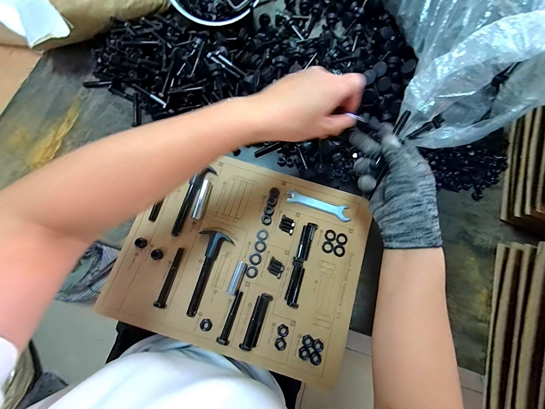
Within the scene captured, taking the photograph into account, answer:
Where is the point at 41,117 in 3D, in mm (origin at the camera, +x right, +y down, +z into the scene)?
(-471, -177, 475)

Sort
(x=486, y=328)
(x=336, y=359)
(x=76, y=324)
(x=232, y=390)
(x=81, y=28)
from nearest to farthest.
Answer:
(x=232, y=390)
(x=336, y=359)
(x=486, y=328)
(x=81, y=28)
(x=76, y=324)

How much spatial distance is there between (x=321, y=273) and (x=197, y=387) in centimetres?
22.5

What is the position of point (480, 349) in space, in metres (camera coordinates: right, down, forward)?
(0.351, 0.245, 0.394)

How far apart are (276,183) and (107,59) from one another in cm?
42.5

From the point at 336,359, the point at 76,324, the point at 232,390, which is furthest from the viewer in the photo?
the point at 76,324

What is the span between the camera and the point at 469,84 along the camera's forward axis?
0.356 metres

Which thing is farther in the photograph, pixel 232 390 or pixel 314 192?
pixel 314 192

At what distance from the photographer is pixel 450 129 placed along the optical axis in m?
0.422

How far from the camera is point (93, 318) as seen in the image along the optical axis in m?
0.913

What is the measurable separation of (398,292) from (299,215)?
7.20 inches

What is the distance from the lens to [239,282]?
0.367m

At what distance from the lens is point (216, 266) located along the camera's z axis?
37.8 cm

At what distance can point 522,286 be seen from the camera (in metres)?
0.378

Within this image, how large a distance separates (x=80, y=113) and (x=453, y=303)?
2.634ft

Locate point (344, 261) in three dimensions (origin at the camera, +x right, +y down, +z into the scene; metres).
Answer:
(0.120, 0.095, 0.386)

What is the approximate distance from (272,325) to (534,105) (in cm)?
52.9

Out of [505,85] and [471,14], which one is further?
[505,85]

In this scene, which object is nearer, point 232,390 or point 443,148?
point 232,390

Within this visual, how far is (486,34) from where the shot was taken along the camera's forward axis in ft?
1.092

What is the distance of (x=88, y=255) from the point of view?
85.7 cm

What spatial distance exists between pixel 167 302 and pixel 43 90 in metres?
0.519

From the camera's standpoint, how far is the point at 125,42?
1.462 feet
